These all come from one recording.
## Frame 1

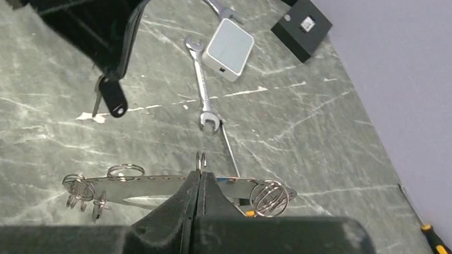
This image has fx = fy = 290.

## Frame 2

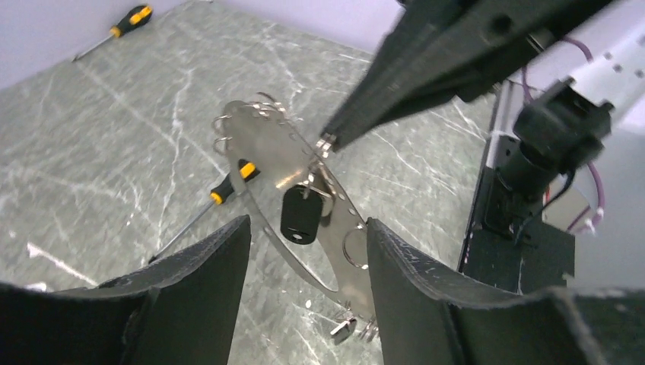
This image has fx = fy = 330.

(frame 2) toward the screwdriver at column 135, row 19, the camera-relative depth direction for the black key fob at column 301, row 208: farther
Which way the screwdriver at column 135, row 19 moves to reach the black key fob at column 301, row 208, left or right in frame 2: right.
